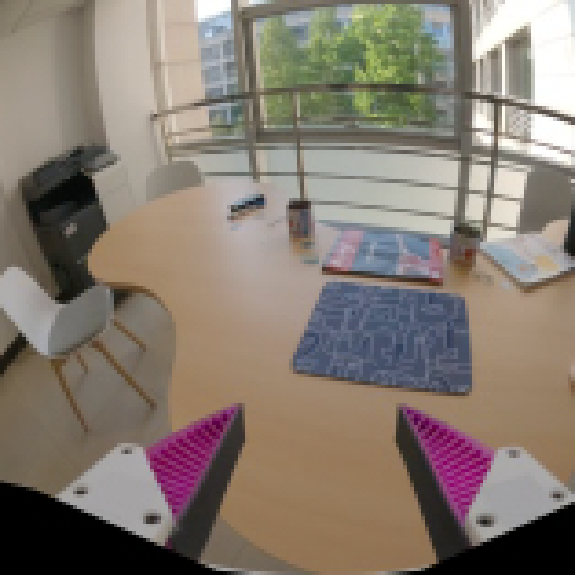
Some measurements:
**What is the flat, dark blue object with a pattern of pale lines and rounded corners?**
It is a patterned mat that resembles a mouse pad.

**What distance separates the printer @ (71, 221) from the round wooden table @ (258, 324)? Tell me briefly.**
Roughly 1.72m.

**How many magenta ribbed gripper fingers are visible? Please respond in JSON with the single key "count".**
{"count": 2}

**what is distance of the round wooden table @ (258, 324) to the camera
Tell me briefly.**
About 0.63m from the camera.

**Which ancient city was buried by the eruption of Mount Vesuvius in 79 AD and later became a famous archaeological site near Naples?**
The ancient city was Pompeii.

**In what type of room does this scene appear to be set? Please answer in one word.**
Office

